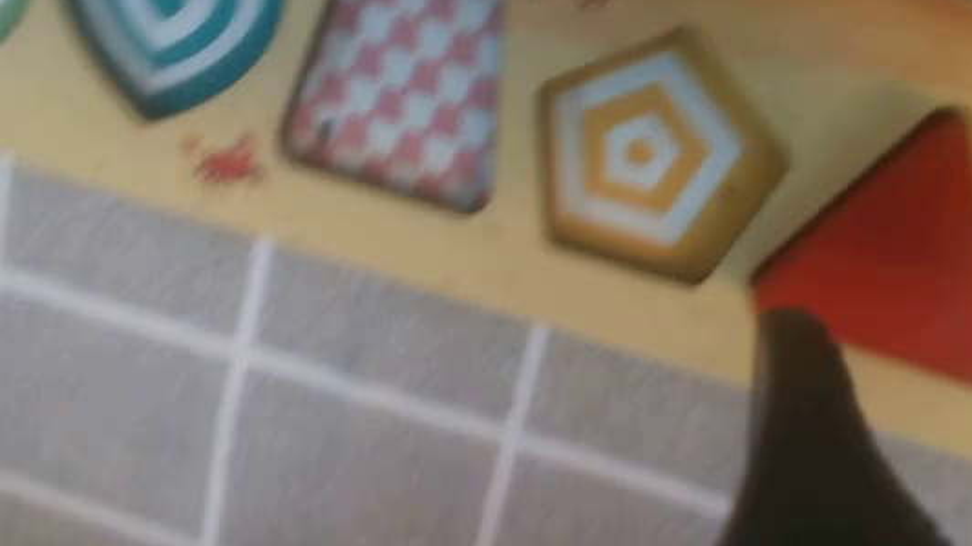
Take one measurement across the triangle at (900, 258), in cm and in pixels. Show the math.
Physical size ≈ 3.6 cm
Edges: (870, 351), (949, 114)
Apparent size = sqrt((949 - 870)^2 + (351 - 114)^2) = 250 px
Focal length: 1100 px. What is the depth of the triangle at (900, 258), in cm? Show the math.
Depth = focal length * physical size / apparent size = 1100 * 3.6 / 250 = 15.8 cm
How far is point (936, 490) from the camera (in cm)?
16.7
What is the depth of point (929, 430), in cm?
16.3
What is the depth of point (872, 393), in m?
0.163
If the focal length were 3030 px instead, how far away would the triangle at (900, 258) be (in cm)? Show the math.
Depth = focal length * physical size / apparent size = 3030 * 3.6 / 250 = 43.6 cm
